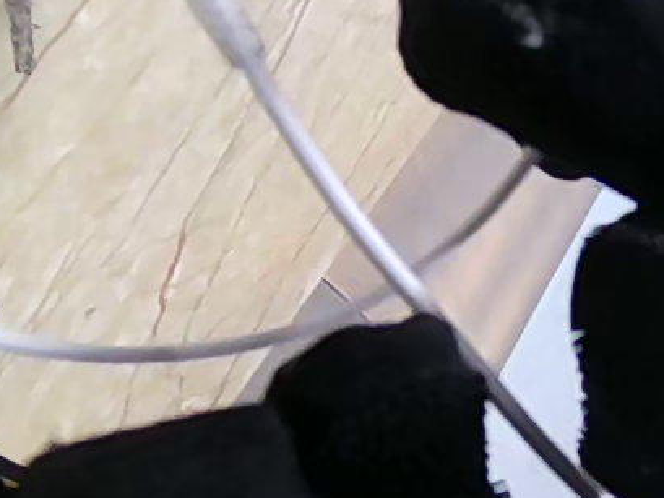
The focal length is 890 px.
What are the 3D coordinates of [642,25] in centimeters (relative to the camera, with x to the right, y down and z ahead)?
(2.9, -2.1, 8.1)

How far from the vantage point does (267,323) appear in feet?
1.81

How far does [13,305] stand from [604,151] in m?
0.28

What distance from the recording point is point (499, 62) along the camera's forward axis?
85 mm

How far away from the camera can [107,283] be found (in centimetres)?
37.1

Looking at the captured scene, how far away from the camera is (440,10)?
86mm

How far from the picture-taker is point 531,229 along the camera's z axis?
2.330 ft

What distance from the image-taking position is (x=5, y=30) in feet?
0.89

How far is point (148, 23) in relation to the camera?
0.33m

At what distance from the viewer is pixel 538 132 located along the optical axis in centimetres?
8.9

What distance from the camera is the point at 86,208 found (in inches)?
13.38

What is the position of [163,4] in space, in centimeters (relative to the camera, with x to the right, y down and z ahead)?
(-5.7, -8.5, 33.1)

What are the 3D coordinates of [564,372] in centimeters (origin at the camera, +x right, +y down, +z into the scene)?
(17.1, 9.1, 63.0)

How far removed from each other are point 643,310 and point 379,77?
472 millimetres
